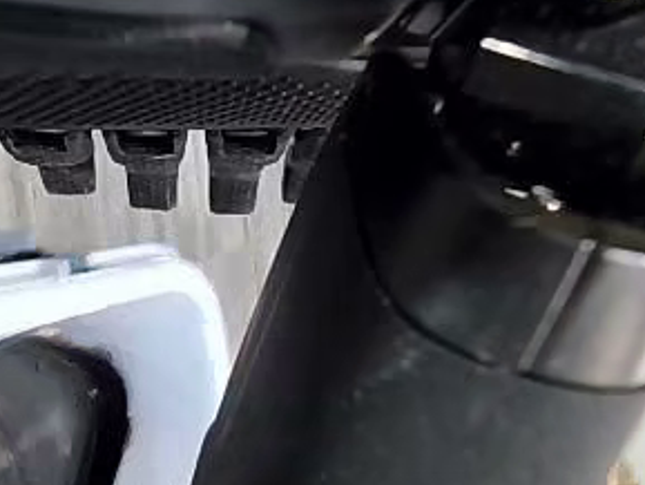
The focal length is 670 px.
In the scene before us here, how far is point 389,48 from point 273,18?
0.013m

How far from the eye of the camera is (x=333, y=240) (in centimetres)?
7.2

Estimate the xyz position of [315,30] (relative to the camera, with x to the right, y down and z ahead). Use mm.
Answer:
(-1, -19, 63)

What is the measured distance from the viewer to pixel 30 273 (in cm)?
26.0

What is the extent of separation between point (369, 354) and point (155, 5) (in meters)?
0.040

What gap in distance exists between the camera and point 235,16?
6.0cm

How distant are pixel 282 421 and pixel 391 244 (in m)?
0.026

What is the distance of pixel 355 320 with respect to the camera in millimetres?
71

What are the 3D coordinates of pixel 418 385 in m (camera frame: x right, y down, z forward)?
(0.009, 0.014, 0.071)

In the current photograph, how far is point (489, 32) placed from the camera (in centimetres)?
6.3

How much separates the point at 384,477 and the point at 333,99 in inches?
1.78

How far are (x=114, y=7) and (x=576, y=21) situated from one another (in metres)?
0.040

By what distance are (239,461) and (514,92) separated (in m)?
0.053

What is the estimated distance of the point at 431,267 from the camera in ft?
0.216

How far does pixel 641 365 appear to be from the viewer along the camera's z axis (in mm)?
70

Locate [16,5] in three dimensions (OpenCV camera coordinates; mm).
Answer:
(-27, -21, 57)

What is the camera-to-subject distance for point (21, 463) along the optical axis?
311 mm

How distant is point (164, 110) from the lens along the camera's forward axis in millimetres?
90
